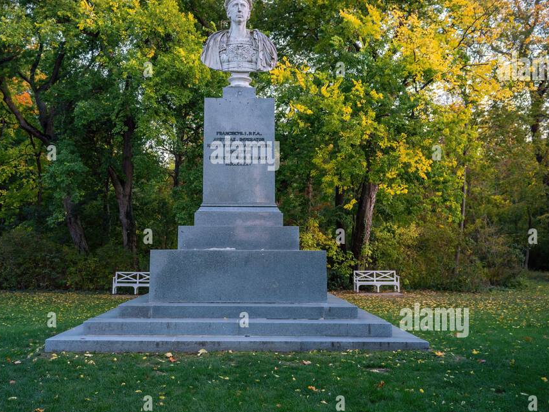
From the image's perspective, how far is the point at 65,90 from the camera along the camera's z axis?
21.0 metres

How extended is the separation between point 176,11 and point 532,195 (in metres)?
21.7

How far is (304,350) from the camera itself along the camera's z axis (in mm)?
8526

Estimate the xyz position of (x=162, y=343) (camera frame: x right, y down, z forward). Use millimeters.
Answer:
(-1674, 2051, 8362)

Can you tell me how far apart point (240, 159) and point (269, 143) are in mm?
678

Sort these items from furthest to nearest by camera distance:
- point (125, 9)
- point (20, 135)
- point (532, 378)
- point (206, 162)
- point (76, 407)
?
point (20, 135) > point (125, 9) > point (206, 162) > point (532, 378) > point (76, 407)

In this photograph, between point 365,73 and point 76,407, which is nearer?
point 76,407

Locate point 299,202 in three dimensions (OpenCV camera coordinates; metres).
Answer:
(1.02, -0.15, 22.97)

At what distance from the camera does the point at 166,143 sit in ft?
76.5

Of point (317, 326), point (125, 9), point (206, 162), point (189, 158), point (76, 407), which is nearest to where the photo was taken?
point (76, 407)

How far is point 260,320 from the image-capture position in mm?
9262

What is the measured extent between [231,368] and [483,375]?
323cm

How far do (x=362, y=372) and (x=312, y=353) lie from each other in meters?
1.20

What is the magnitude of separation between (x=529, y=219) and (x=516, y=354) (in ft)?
101

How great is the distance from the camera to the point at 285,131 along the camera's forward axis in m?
19.6

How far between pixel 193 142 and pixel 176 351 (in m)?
15.6

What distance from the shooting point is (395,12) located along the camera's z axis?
19.8m

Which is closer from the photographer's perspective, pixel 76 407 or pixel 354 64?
pixel 76 407

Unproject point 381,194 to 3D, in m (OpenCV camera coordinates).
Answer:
(4.07, -0.46, 21.70)

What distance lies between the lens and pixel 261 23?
22988mm

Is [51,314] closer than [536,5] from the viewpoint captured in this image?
Yes

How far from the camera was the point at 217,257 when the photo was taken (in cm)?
983

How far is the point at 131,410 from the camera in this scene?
221 inches
